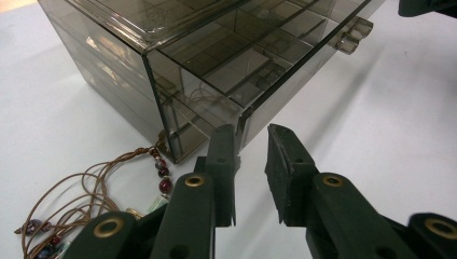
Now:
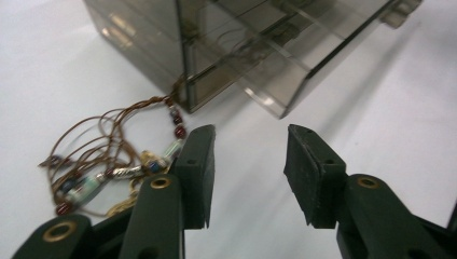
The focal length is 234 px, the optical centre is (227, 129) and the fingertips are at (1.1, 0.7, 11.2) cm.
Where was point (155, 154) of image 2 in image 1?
[140, 212]
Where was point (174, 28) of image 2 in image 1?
[149, 91]
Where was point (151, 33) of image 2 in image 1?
[131, 92]
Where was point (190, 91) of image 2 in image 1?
[173, 143]
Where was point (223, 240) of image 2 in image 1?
out of view
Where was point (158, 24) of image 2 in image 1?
[136, 86]
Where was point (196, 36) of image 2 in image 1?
[174, 94]
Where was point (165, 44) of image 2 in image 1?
[145, 103]
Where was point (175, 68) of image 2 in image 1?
[156, 124]
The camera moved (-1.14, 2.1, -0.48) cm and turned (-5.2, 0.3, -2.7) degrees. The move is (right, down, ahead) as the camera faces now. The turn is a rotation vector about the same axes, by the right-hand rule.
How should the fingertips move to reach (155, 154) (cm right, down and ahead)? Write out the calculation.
Same point in image 1: (140, 212)
Lens distortion: small
Without the rotation = (140, 212) rotated by (5.2, -0.3, 2.7) degrees = (138, 185)
Parallax in y = 185 - 154 = 31 px
Pixels from centre = 185 - 129 = 56 px
Depth = (focal length · move down - pixels from centre · move ahead) / parallax = (234 · 2.1 - 56 · (-0.48)) / 31 = (491.4 - (-26.88)) / 31 = 518.28 / 31 = 16.7 cm
Right of the camera = (x - centre x) · depth / focal length = (155 - 227) · 16.7 / 234 = -5.1 cm
Down from the camera = (y - centre y) · depth / focal length = (154 - 129) · 16.7 / 234 = 1.8 cm
From the fingertips = (right, down, depth) - fingertips = (-5.1, 1.8, 16.7) - (1.1, 0.7, 11.2) = (-6.2, 1.1, 5.5) cm
If I closed now, would that point be between the fingertips? no
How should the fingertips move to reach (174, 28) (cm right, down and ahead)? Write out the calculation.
Same point in image 1: (149, 91)
Lens distortion: small
Without the rotation = (149, 91) rotated by (5.2, -0.3, 2.7) degrees = (148, 65)
Parallax in y = 65 - 28 = 37 px
Pixels from centre = 65 - 129 = -64 px
Depth = (focal length · move down - pixels from centre · move ahead) / parallax = (234 · 2.1 - (-64) · (-0.48)) / 37 = (491.4 - 30.72) / 37 = 460.68 / 37 = 12.5 cm
Right of the camera = (x - centre x) · depth / focal length = (174 - 227) · 12.5 / 234 = -2.8 cm
Down from the camera = (y - centre y) · depth / focal length = (28 - 129) · 12.5 / 234 = -5.4 cm
From the fingertips = (right, down, depth) - fingertips = (-2.8, -5.4, 12.5) - (1.1, 0.7, 11.2) = (-3.9, -6.1, 1.3) cm
If I closed now, would that point be between the fingertips? no
